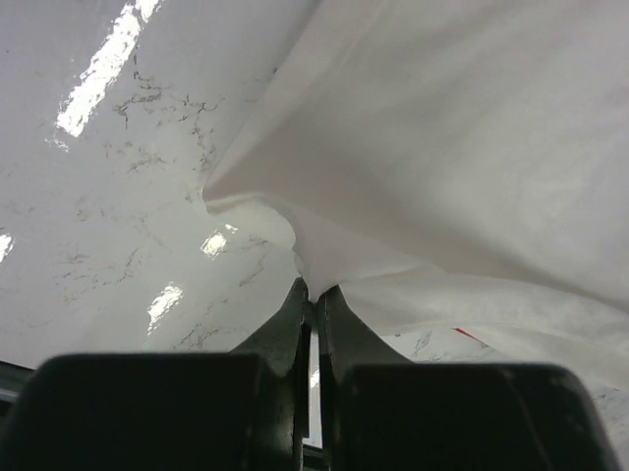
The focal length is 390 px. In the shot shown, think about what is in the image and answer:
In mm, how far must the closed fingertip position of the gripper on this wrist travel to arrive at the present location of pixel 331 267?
99

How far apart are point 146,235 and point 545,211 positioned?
0.268m

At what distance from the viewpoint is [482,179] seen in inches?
9.73

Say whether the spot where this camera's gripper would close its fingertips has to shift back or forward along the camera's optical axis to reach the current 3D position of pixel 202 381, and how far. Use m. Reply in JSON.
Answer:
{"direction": "back", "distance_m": 0.117}

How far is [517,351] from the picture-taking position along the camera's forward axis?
356mm

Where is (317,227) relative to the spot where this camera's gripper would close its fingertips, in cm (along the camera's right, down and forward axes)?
(0.0, -2.5, 9.0)

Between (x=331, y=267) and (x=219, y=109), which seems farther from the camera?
(x=331, y=267)

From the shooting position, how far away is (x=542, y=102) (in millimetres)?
226

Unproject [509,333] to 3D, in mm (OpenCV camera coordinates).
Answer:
(165, 84, 334)

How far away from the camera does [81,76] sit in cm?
17.1

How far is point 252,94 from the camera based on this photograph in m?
0.191

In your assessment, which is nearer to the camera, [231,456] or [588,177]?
[231,456]

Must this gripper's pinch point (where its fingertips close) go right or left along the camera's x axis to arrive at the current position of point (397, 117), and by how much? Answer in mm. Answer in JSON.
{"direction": "right", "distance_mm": 45}

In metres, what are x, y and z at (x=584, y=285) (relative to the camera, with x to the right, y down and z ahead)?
(0.231, 0.042, 0.333)

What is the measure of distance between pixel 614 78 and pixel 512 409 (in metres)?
0.274

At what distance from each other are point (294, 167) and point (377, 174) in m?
0.051

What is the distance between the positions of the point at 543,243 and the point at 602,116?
9.8 centimetres

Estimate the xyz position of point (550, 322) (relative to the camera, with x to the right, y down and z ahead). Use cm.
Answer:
(20.1, 7.4, 33.1)

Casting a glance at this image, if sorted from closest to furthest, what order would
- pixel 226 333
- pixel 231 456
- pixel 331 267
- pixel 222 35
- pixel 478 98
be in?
pixel 231 456 < pixel 222 35 < pixel 478 98 < pixel 331 267 < pixel 226 333

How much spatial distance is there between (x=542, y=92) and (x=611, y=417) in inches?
20.02

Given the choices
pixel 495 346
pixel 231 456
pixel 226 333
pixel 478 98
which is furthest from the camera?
pixel 495 346

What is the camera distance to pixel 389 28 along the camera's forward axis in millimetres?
186

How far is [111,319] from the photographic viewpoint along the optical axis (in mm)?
251

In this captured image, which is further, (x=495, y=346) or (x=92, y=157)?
(x=495, y=346)

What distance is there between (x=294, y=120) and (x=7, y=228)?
163mm

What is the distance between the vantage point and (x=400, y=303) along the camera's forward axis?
281 millimetres

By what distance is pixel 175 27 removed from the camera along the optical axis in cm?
16.8
